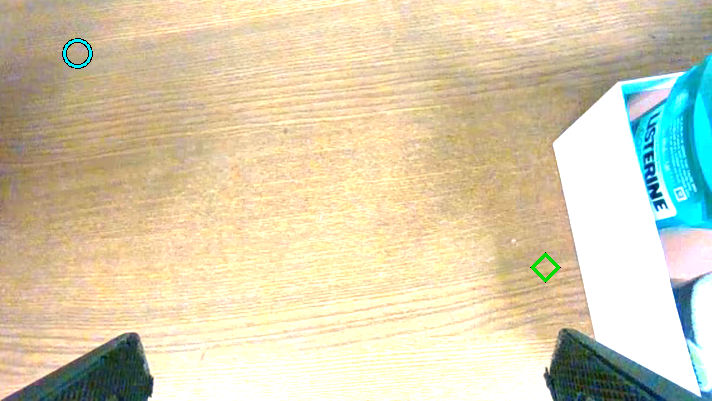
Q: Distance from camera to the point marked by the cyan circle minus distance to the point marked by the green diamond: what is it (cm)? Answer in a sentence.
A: The point marked by the cyan circle is farther by 8.3 cm.
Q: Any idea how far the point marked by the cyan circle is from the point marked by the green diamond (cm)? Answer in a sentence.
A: My estimate is 43.4 cm.
